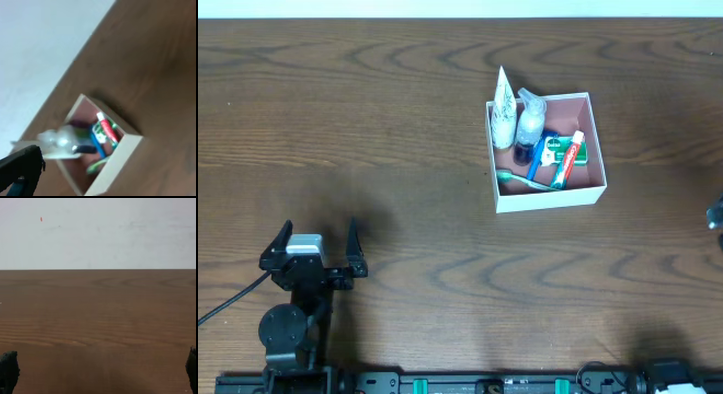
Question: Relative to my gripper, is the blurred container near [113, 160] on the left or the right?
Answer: Left.

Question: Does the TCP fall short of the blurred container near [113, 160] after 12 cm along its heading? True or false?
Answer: True.

